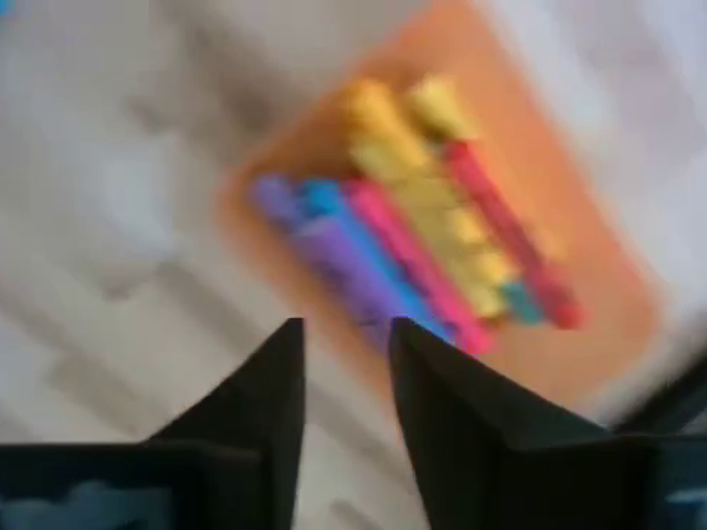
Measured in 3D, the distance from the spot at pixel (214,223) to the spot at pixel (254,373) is 18.2 centimetres.
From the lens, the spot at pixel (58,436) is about 26.2 centimetres away.
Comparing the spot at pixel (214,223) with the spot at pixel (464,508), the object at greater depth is the spot at pixel (214,223).
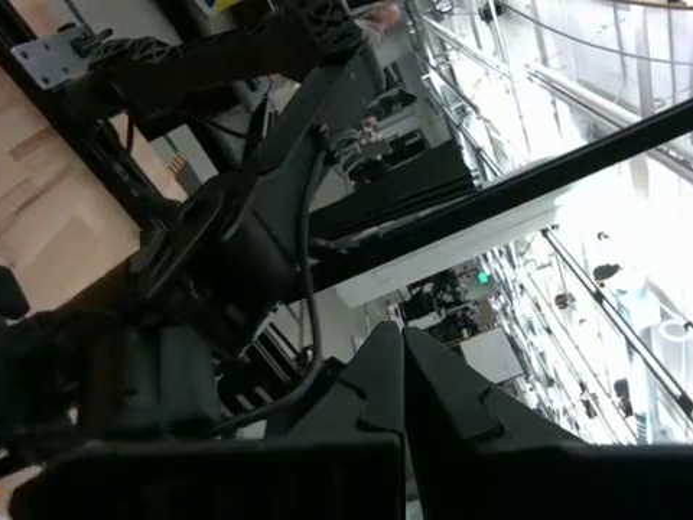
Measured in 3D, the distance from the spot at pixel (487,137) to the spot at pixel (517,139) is 29.5 centimetres.
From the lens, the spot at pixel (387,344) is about 9.3 centimetres away.
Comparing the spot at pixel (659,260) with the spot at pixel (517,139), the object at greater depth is the spot at pixel (517,139).
